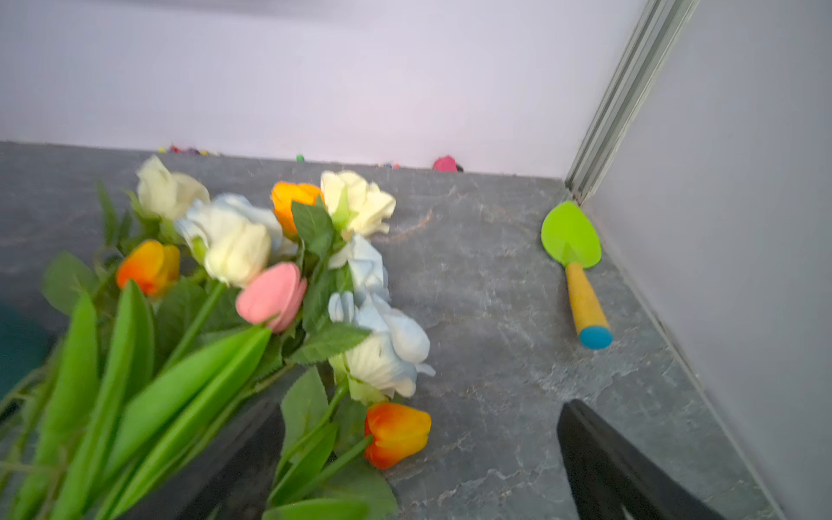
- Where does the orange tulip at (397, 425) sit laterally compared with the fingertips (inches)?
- Left 0.5 in.
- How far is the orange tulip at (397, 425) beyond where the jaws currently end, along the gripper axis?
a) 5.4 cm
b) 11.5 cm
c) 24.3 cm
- a
